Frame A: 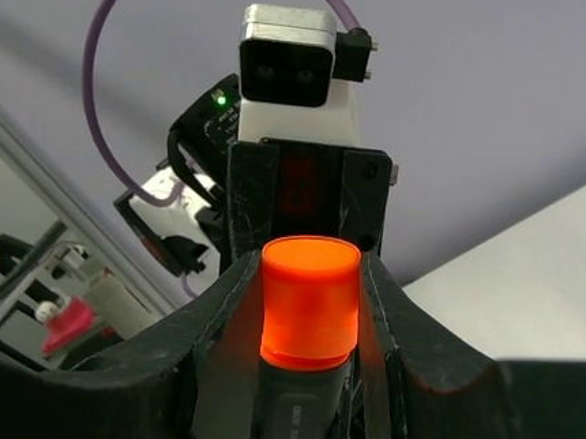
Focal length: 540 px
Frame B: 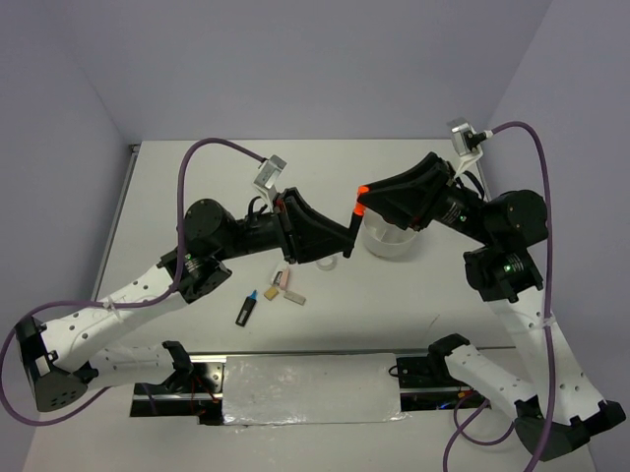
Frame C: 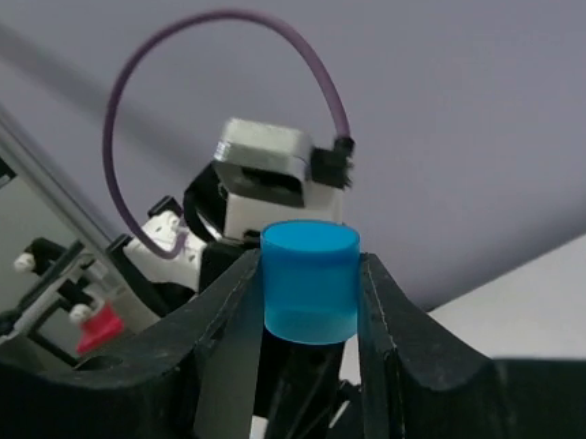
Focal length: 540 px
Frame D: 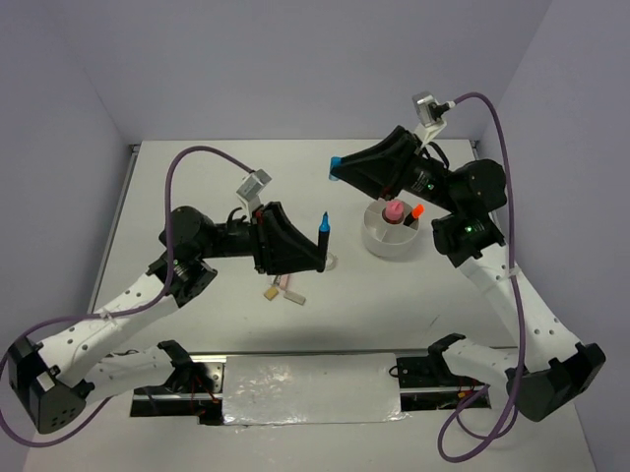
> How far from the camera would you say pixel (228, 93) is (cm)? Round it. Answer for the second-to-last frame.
Roughly 75 cm.
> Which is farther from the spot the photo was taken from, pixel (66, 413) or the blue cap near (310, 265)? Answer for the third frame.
The blue cap near (310, 265).
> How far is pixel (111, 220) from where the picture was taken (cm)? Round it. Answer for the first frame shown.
Roughly 86 cm.
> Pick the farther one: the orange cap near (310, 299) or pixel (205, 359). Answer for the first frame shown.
The orange cap near (310, 299).
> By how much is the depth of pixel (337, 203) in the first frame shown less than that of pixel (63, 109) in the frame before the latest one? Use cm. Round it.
54 cm.
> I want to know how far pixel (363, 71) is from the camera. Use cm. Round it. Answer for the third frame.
Roughly 74 cm.
